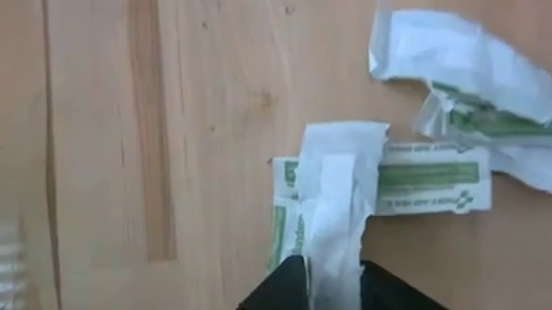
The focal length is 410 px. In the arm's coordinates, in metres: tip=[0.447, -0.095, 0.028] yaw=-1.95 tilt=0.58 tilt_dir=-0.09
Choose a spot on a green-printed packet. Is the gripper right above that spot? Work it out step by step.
Green-printed packet: at (430, 182)
Where the gripper would land: (332, 276)
Error right in the image ≈ 0.027 m
Error up in the image ≈ 0.026 m
Image right, in the arm's axes = (cos(yaw), sin(yaw)) = (cos(-1.95), sin(-1.95)) = (-0.370, -0.929)
Image up, in the arm's axes = (-sin(yaw), cos(yaw)) = (0.929, -0.370)
Move = error right × image right + error up × image up = 0.027 × (-0.370, -0.929) + 0.026 × (0.929, -0.370) = (0.014, -0.035) m
Goal = tip + move = (0.447, -0.095) + (0.014, -0.035) = (0.461, -0.130) m
Distance to move = √(0.014² + (-0.035)²) = 0.038 m
Lined up (within 0.02 m)? 0.038 ≥ 0.02, so no
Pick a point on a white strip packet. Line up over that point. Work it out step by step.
White strip packet: at (335, 214)
Where the gripper would land: (332, 276)
Error right in the image ≈ 0.001 m
Error up in the image ≈ 0.016 m
Image right, in the arm's axes = (cos(yaw), sin(yaw)) = (cos(-1.95), sin(-1.95)) = (-0.370, -0.929)
Image up, in the arm's axes = (-sin(yaw), cos(yaw)) = (0.929, -0.370)
Move = error right × image right + error up × image up = 0.001 × (-0.370, -0.929) + 0.016 × (0.929, -0.370) = (0.014, -0.007) m
Goal = tip + move = (0.447, -0.095) + (0.014, -0.007) = (0.461, -0.102) m
Distance to move = √(0.014² + (-0.007)²) = 0.016 m
Lined up before moving (within 0.02 m)? 0.016 < 0.02, so yes
